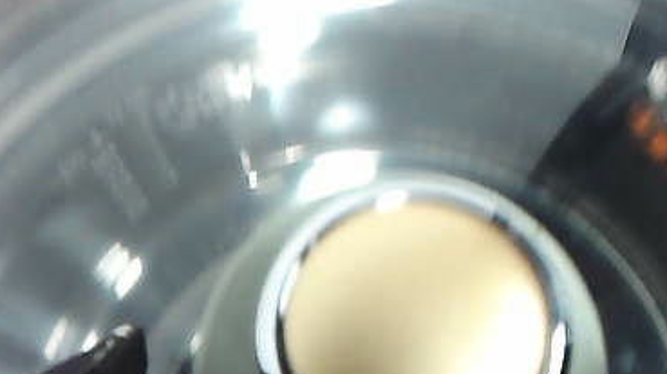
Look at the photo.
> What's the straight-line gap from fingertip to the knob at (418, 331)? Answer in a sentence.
The knob at (418, 331) sits 0.6 inches from the gripper's fingertips.
